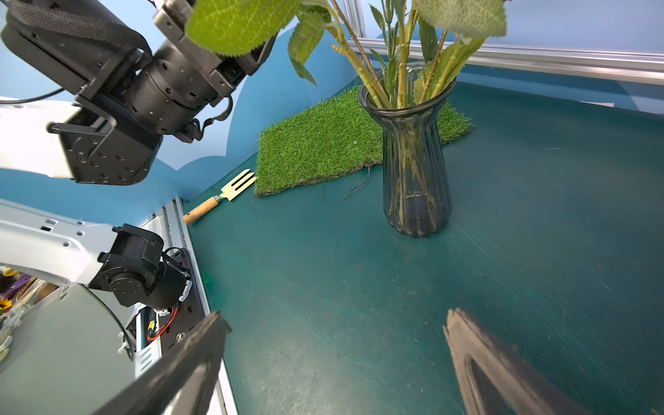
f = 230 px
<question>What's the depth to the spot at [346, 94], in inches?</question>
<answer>About 29.5 in.</answer>
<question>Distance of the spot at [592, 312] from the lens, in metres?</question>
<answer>About 0.254 m.</answer>
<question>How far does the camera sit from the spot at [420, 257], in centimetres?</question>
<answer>About 35.1 cm.</answer>
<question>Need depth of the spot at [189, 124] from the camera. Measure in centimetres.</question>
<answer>About 25.6 cm.</answer>
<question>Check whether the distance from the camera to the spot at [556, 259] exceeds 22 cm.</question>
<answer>Yes.</answer>
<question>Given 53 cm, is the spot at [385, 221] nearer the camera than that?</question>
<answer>Yes.</answer>
